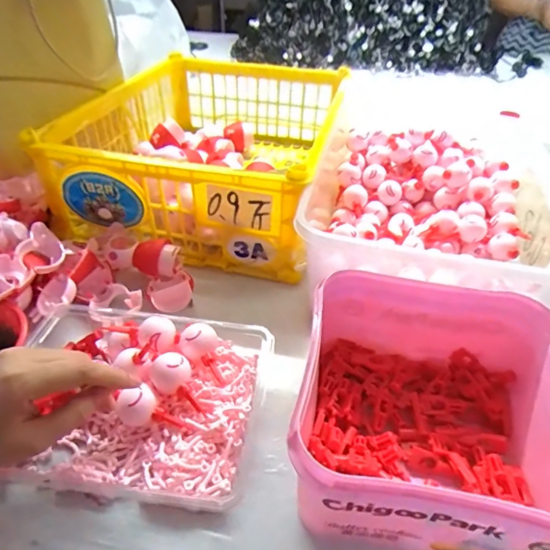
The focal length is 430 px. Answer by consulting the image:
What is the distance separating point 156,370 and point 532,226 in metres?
0.460

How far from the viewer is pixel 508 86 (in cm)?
130.9

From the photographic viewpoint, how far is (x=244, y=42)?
1.490 m

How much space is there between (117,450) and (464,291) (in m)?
0.326

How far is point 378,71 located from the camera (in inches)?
53.26

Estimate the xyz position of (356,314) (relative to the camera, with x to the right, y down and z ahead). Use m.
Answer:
(0.079, 0.039, 0.419)

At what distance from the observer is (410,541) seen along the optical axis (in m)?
0.299

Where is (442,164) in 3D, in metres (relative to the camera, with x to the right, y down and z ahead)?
(0.250, -0.165, 0.645)

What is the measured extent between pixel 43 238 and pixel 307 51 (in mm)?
1162

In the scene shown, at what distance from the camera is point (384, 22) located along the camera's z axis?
1.286 metres

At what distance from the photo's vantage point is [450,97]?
1.335 metres

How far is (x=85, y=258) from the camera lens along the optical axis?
50.1cm

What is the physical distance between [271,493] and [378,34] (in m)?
1.348

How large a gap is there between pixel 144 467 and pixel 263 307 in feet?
0.782

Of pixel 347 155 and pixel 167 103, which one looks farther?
pixel 167 103

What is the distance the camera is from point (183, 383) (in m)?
0.367

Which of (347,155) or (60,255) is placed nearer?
(60,255)

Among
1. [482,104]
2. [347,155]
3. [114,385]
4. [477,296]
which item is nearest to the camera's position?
[114,385]

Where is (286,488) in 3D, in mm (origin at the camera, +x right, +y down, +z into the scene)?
(9, 173, 351)

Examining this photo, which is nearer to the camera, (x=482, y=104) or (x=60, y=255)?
(x=60, y=255)

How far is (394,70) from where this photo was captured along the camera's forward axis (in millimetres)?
1354

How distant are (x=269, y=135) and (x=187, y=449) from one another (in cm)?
71.4

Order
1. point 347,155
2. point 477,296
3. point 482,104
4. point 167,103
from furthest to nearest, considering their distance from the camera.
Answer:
point 482,104, point 167,103, point 347,155, point 477,296
